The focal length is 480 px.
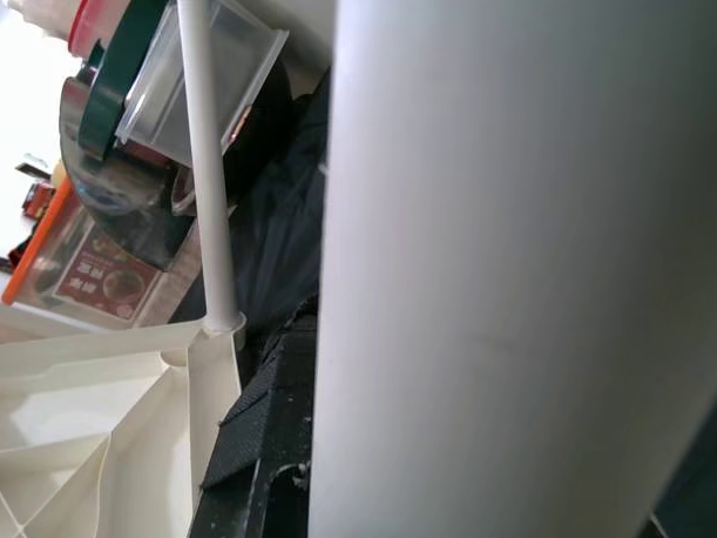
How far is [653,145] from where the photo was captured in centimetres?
4.5

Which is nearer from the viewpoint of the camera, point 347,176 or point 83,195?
point 347,176

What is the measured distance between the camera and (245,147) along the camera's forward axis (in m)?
0.64

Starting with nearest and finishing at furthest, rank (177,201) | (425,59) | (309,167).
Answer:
(425,59), (309,167), (177,201)

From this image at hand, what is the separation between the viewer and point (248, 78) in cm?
60.8

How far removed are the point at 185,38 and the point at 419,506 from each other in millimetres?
508

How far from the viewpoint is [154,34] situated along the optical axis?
58.6cm

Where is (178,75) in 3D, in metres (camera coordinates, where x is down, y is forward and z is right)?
(-0.238, 0.579, -0.221)

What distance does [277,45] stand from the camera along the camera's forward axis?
597mm

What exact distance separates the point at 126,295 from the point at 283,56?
24.82 inches

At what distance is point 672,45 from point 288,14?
569 millimetres

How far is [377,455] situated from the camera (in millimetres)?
62

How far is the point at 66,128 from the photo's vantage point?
0.86 m

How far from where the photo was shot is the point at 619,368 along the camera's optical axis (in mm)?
54

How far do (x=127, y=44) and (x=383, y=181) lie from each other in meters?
0.67

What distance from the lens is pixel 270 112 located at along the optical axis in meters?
0.66

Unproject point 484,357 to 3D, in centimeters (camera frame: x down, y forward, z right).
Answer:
(1.0, 5.4, 1.4)

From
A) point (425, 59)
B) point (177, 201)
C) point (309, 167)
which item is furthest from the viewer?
point (177, 201)

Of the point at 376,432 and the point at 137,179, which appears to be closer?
the point at 376,432

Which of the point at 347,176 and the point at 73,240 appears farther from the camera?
the point at 73,240

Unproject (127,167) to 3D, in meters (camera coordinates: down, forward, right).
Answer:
(-0.198, 0.914, -0.450)

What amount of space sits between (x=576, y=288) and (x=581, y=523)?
0.03m

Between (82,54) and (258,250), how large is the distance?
0.62 m
